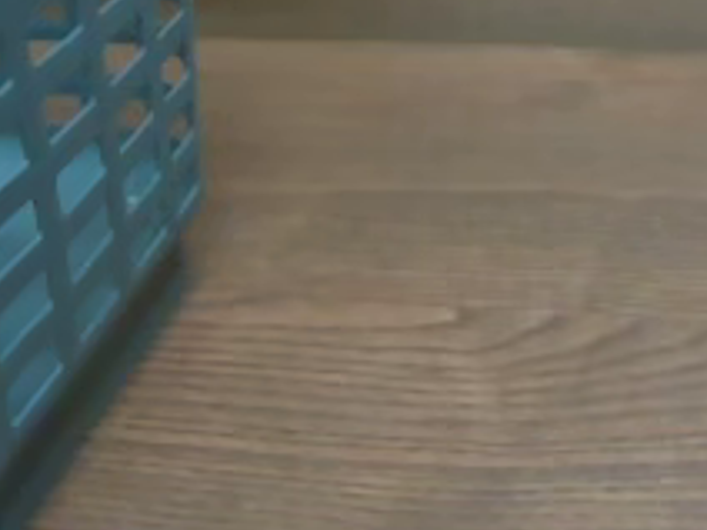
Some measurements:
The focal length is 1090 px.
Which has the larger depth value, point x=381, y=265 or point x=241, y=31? point x=241, y=31
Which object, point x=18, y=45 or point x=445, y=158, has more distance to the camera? point x=445, y=158
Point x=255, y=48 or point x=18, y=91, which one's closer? point x=18, y=91
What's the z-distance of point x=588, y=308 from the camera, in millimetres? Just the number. 409
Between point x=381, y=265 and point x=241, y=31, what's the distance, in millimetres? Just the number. 282
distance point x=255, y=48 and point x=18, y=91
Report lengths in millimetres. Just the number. 399
